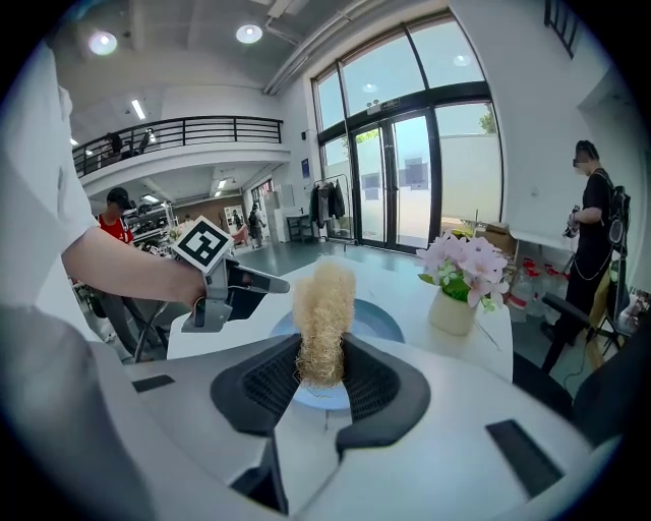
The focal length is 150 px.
Q: how much behind the plate near x=376, y=323 is point x=323, y=133
Report lengths in m.
A: roughly 2.70 metres
Q: how much behind point x=182, y=285 is point x=246, y=137
Report lengths in m.
A: roughly 3.00 metres
Q: how much behind point x=426, y=231 is point x=270, y=184
Report lengths in m.
A: roughly 2.81 metres
Q: how much behind point x=441, y=135 is point x=233, y=171
Report lengths in m.
A: roughly 2.64 metres
Q: How far apart, point to point, are the plate near x=376, y=323 and point x=426, y=231? Report lengths in m.
A: roughly 2.57 metres
Q: Distance from point x=182, y=285 to point x=270, y=184? Report lengths in m.
A: roughly 5.79 metres
